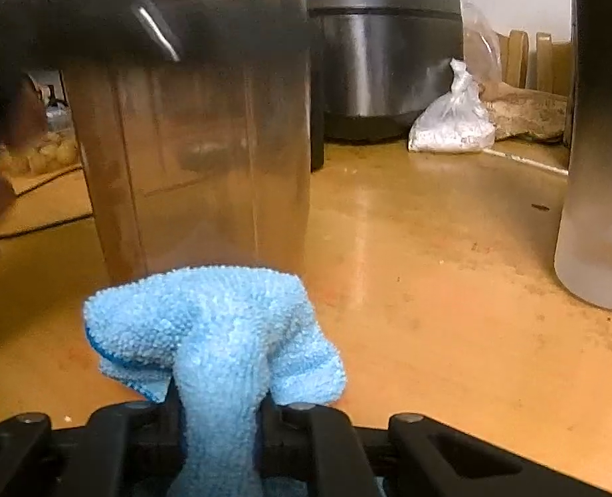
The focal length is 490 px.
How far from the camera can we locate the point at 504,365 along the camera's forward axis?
0.21 metres

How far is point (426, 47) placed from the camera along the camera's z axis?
1.814 ft

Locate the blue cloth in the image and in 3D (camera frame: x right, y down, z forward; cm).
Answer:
(210,340), at (-2.0, 2.0, 10.3)

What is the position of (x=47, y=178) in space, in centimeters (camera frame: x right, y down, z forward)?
(-29.6, -8.4, 51.3)

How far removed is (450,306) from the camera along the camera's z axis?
0.26 m

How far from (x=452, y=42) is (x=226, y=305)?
595mm

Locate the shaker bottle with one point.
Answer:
[191, 95]

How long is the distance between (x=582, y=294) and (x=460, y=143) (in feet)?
1.04

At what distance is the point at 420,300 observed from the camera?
268 millimetres

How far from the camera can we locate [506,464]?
7.2 centimetres

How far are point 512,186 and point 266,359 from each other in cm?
40.8

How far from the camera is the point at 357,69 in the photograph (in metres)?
0.53

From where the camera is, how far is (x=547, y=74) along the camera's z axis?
30.41 inches

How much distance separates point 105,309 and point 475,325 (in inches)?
7.66

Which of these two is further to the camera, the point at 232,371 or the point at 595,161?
the point at 595,161

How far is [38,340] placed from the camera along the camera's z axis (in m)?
0.23

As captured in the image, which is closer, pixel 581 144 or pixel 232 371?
pixel 232 371

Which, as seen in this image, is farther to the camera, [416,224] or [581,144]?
[416,224]

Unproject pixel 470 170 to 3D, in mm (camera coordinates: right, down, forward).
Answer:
(173, -81, 493)

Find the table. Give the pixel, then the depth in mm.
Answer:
(450, 335), 238 mm
